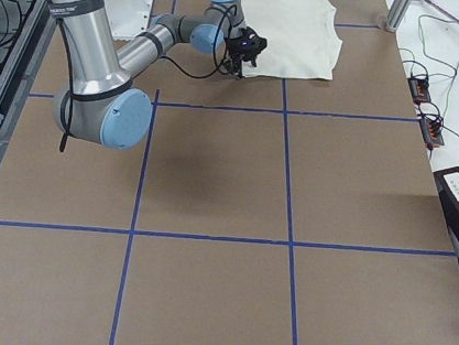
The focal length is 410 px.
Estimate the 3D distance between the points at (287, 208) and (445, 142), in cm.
61.8
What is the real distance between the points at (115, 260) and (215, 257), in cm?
24.3
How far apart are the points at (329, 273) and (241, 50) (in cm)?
61.8
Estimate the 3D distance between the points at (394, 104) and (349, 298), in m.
0.614
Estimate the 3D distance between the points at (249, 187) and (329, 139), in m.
0.288
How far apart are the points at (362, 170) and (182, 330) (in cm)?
62.7
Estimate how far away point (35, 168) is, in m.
1.129
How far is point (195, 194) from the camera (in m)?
1.086
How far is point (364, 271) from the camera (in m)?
0.973
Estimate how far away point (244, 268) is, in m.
0.976
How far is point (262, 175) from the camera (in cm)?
111.6
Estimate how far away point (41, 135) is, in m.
1.189
